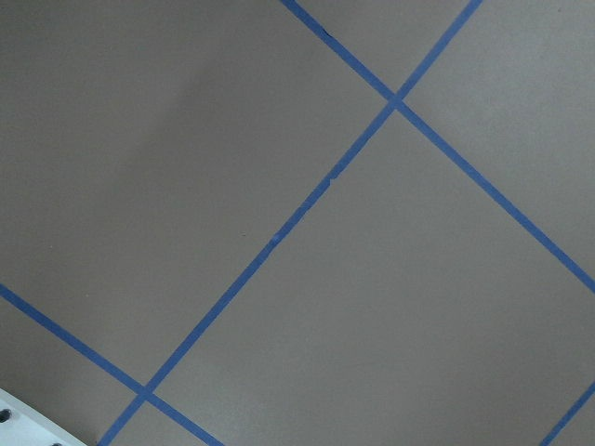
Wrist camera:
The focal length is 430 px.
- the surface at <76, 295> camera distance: 42.6 centimetres.
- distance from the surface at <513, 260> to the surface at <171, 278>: 36.3 centimetres.
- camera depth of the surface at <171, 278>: 43.3 centimetres.
